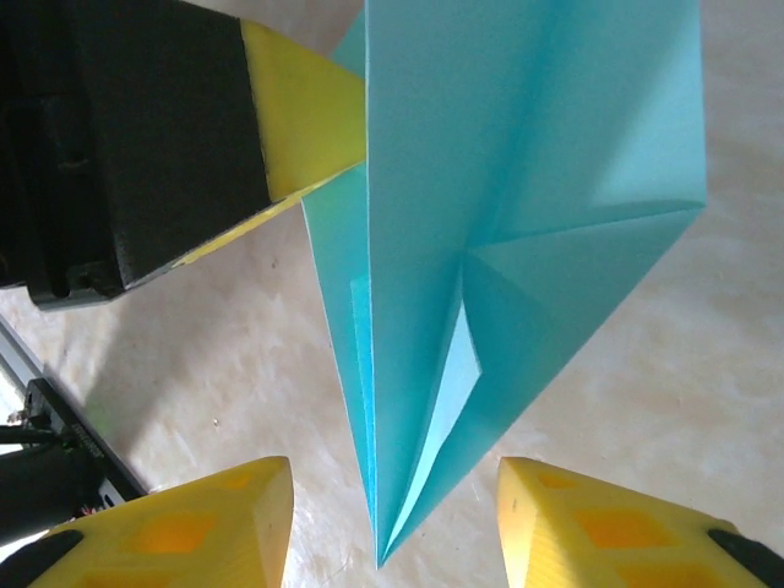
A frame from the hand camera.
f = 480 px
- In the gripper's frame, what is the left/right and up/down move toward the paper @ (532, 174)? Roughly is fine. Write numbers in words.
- Three centimetres to the right, then five centimetres up.
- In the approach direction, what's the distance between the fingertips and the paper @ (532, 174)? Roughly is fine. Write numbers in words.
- Three centimetres.
